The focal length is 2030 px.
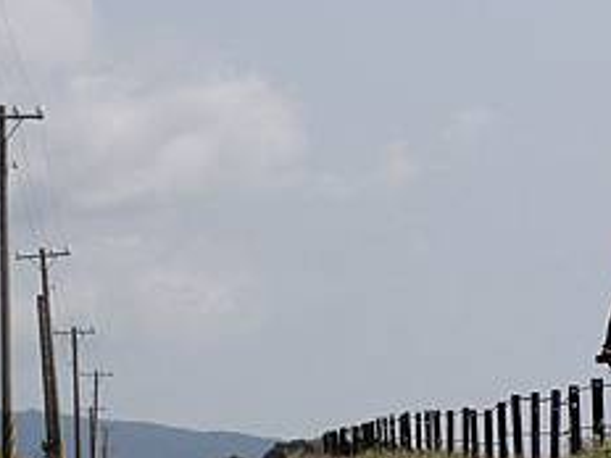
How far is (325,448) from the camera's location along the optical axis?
192ft

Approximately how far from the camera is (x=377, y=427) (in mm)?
43469

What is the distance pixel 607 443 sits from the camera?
1784 cm

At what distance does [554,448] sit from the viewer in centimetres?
2192
